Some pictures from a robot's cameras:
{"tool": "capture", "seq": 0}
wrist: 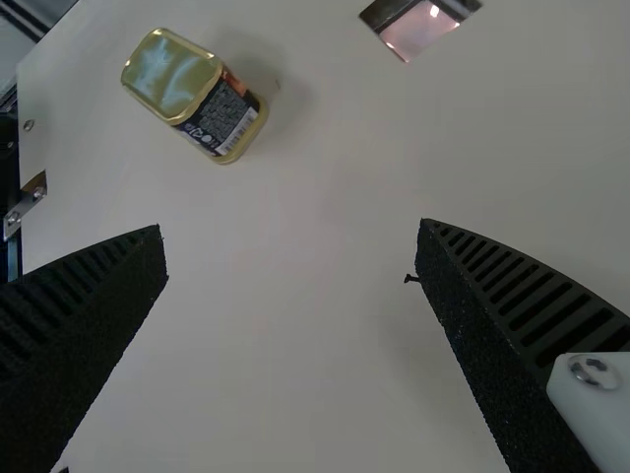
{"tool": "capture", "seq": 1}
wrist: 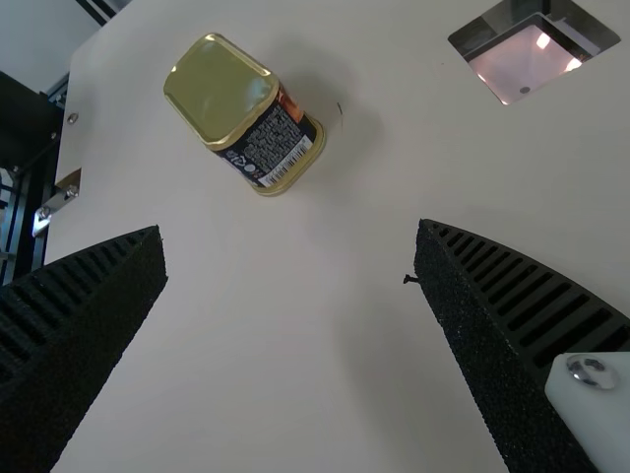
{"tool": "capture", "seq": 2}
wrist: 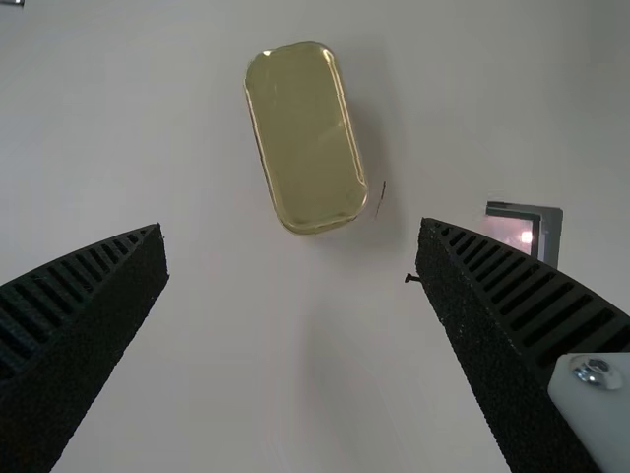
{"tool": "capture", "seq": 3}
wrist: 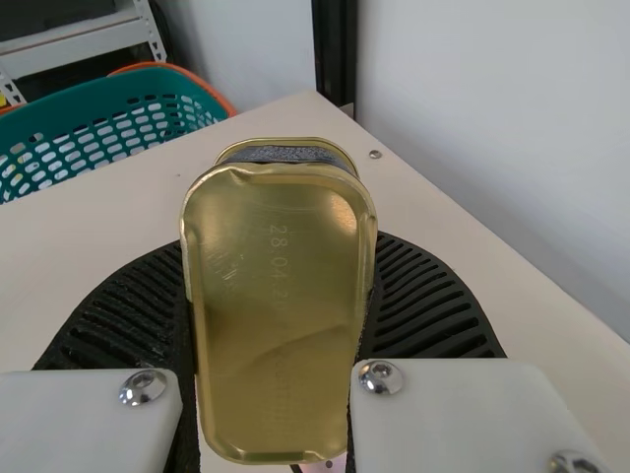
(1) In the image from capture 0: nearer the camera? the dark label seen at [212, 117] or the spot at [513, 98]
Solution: the spot at [513, 98]
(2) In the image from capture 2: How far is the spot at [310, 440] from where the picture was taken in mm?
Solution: 251 millimetres
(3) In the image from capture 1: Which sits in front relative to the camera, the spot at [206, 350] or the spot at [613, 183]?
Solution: the spot at [613, 183]
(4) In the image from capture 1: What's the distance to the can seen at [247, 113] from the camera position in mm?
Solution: 188 millimetres
